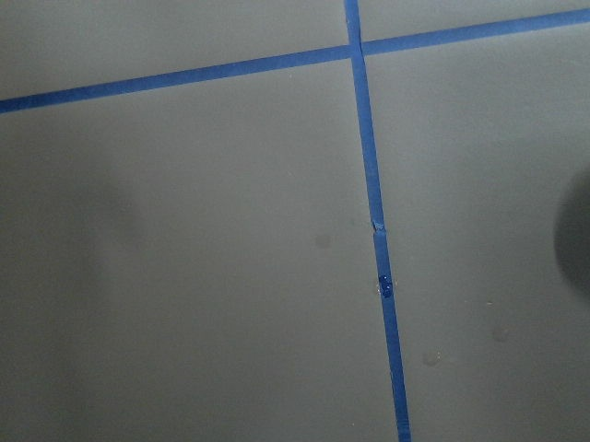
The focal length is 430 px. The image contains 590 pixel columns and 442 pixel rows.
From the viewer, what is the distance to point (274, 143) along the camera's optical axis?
32.4 centimetres

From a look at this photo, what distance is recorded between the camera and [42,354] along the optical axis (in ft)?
1.135

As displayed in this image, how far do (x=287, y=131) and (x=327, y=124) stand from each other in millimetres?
31

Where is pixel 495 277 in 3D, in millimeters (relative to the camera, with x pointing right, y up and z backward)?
(152, -41, -326)

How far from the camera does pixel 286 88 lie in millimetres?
320

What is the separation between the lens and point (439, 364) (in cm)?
33.4

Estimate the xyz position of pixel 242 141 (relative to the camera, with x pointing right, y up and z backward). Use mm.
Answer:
(-40, 62, -325)

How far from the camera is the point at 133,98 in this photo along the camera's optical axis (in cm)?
32.5

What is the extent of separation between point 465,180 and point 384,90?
0.089m

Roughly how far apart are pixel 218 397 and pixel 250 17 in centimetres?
29.4

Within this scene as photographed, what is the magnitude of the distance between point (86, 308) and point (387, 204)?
0.251 metres

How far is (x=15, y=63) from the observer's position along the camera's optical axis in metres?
0.327

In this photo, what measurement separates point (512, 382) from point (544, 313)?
5.9 cm

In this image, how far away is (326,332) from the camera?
335 mm

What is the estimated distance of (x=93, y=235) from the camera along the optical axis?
0.336 metres

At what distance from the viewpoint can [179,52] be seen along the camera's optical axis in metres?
0.321

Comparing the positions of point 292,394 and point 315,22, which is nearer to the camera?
point 315,22

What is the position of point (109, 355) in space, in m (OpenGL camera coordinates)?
(-0.149, -0.106, -0.344)

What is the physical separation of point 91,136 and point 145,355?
0.177m

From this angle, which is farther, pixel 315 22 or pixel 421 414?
pixel 421 414
